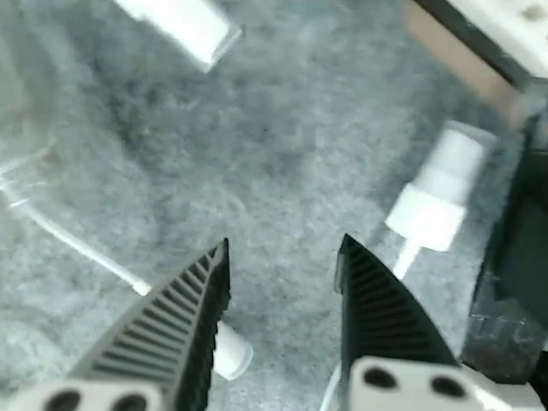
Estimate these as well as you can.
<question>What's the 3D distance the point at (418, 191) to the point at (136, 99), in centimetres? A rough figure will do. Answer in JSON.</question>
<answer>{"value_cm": 11}</answer>
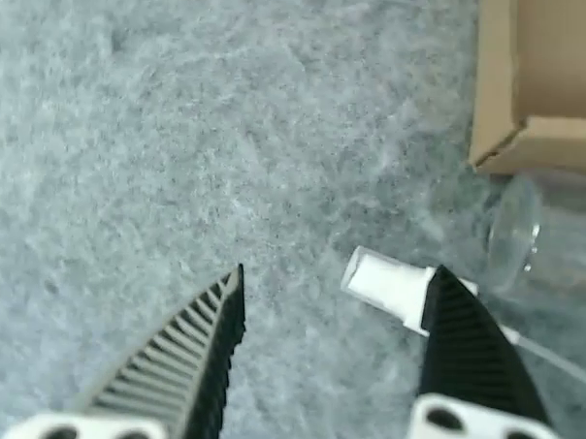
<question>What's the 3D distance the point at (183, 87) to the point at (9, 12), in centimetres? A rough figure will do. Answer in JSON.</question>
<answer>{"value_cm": 13}</answer>
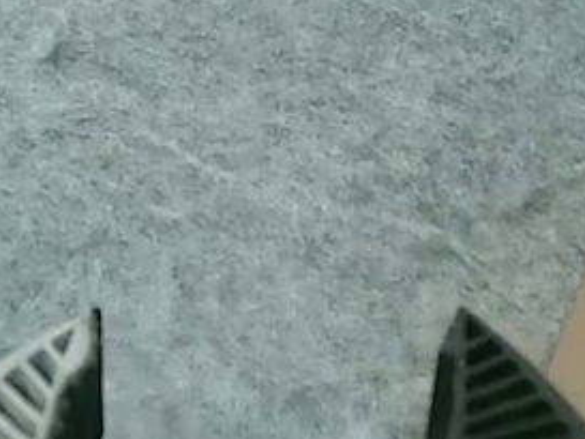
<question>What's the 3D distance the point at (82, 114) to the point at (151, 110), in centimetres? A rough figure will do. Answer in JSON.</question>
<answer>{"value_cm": 2}</answer>
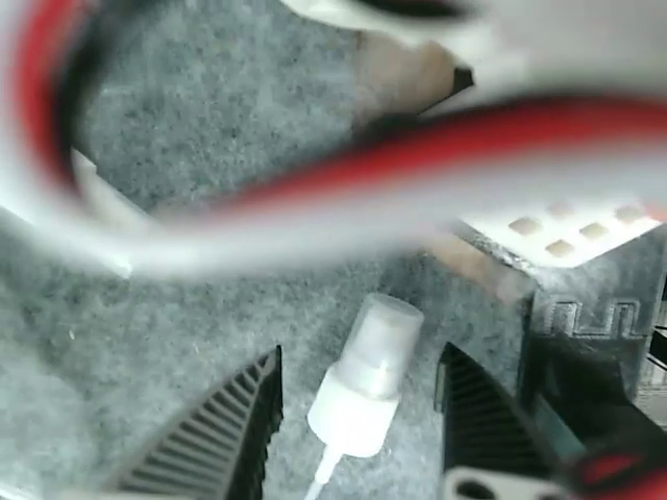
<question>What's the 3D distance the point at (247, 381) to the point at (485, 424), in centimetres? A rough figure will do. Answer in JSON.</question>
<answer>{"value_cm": 5}</answer>
